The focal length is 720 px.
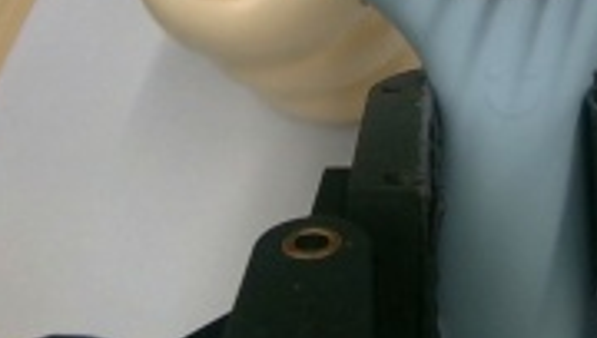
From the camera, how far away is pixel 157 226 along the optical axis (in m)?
0.34

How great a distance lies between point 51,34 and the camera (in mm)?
402

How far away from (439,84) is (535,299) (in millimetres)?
30

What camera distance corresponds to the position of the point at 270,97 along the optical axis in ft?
0.97

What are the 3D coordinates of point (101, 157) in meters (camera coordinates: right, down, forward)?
(-0.090, -0.007, 0.366)

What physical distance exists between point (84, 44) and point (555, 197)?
0.34 meters

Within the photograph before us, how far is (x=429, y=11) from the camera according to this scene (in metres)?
0.09

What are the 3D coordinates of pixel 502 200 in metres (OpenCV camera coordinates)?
(0.026, 0.004, 0.090)

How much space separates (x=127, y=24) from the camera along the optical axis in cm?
38.2

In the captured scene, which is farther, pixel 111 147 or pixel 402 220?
pixel 111 147

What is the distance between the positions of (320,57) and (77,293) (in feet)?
0.56

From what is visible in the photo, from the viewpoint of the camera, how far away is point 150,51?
37.1 cm

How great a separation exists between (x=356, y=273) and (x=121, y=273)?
0.29 meters

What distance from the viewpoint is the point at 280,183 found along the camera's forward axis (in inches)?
12.64

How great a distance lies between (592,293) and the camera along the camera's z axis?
0.290ft

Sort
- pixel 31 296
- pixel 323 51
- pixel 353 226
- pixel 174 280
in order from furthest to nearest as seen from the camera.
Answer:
pixel 31 296, pixel 174 280, pixel 323 51, pixel 353 226

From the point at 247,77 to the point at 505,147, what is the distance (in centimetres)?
18.8

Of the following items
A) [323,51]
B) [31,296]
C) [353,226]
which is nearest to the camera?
[353,226]

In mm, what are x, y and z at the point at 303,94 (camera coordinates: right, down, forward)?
(3, -29, 277)

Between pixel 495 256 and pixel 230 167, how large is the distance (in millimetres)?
251

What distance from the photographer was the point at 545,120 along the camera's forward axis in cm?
8.9

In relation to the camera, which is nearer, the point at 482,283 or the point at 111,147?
the point at 482,283

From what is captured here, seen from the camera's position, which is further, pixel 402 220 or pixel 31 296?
pixel 31 296
